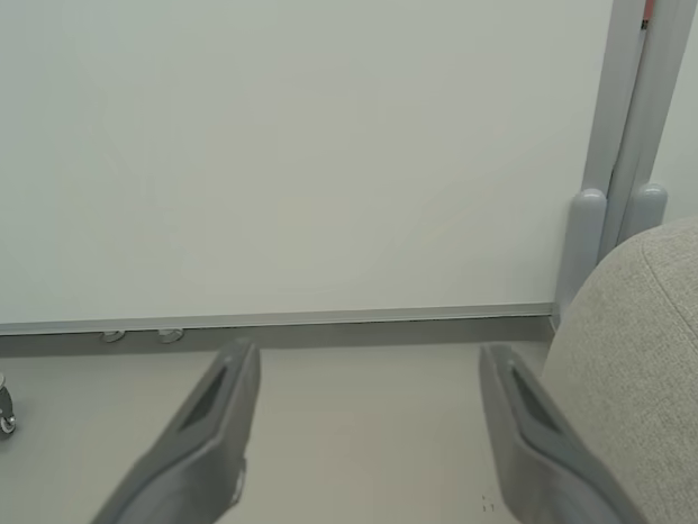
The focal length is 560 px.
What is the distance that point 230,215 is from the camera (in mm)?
654

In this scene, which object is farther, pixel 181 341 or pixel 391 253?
pixel 181 341

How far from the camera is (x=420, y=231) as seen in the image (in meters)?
0.66

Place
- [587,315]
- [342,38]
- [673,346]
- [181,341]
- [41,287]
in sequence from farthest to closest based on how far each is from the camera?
[181,341] → [41,287] → [342,38] → [587,315] → [673,346]

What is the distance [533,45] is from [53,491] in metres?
0.70

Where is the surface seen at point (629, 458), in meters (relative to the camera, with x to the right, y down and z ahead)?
(0.151, 0.105, 0.285)

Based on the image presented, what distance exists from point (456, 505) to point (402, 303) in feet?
0.85

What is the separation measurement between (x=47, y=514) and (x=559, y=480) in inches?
26.32

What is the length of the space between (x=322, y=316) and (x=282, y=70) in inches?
12.19

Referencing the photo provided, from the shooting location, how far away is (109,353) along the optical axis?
805 mm

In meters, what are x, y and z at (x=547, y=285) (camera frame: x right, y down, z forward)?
(0.250, 0.030, 0.687)

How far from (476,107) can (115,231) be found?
441 mm

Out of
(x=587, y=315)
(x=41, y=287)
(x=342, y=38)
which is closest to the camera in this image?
(x=587, y=315)

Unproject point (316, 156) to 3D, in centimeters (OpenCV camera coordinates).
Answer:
(-3.4, -11.3, 61.3)

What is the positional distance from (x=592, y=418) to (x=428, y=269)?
14.40 inches

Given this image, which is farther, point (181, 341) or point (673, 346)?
point (181, 341)

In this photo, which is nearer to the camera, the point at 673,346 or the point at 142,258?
the point at 673,346

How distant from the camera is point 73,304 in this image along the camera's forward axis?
2.405ft

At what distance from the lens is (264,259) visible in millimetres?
685

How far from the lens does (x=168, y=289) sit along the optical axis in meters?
0.71

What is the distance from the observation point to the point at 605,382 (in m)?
0.33

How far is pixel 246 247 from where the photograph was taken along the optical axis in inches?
26.64

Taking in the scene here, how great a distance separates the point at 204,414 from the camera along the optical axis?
8.8 centimetres
